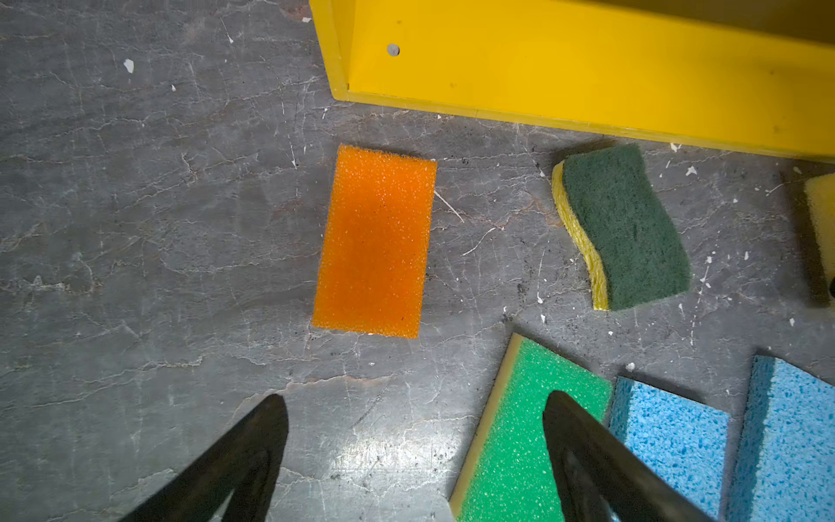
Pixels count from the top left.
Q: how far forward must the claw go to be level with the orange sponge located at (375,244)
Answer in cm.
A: Looks like 11.1 cm.
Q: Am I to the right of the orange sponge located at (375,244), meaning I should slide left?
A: yes
